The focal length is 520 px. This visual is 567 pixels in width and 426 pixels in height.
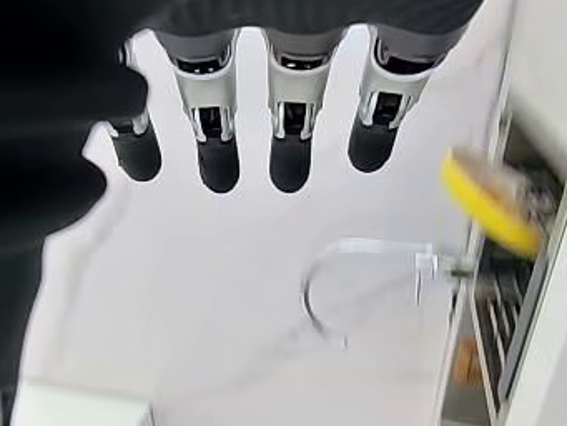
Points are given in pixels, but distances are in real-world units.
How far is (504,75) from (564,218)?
0.481 m

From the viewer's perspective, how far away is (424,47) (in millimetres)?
113

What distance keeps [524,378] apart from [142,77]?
593 mm

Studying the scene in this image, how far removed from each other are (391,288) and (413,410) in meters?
0.337

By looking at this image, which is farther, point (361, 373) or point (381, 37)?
point (361, 373)

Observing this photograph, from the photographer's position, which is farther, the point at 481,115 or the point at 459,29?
the point at 481,115

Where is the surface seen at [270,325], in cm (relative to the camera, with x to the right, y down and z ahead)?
(-3.2, 27.4, 123.8)

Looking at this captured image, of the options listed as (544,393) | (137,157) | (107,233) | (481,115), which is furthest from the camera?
(107,233)

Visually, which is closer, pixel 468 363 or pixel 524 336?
pixel 524 336

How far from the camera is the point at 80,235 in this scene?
1242mm

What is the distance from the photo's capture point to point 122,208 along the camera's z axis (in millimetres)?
1189

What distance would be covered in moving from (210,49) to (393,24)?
0.136ft

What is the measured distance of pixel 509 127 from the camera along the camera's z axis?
32.21 inches

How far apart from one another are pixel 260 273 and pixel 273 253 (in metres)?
0.064

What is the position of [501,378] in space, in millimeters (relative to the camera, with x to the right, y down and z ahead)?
(265, 203, 642)

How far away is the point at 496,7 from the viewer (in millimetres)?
883

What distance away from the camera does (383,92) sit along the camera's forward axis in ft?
0.477

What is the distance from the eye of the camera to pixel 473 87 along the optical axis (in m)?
0.937

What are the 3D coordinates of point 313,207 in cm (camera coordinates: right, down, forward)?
(6.2, -0.9, 109.4)

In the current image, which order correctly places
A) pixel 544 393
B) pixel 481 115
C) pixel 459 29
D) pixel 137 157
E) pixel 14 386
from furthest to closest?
1. pixel 481 115
2. pixel 544 393
3. pixel 137 157
4. pixel 459 29
5. pixel 14 386

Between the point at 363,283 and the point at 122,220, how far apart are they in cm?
57.3

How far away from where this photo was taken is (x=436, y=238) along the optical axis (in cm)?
105.7

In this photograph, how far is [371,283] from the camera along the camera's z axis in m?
1.133
